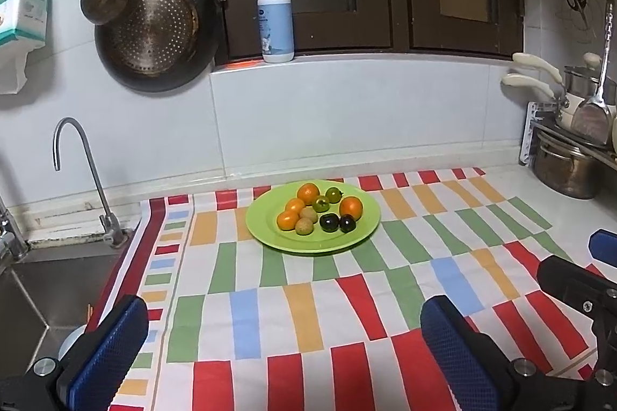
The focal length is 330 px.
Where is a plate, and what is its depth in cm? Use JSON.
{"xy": [262, 213], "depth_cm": 55.8}
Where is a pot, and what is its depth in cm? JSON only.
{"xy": [561, 165], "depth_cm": 52.5}
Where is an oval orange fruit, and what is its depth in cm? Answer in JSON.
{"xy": [349, 206], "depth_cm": 51.6}
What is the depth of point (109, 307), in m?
0.397
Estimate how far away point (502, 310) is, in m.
0.327
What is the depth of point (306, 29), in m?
0.580
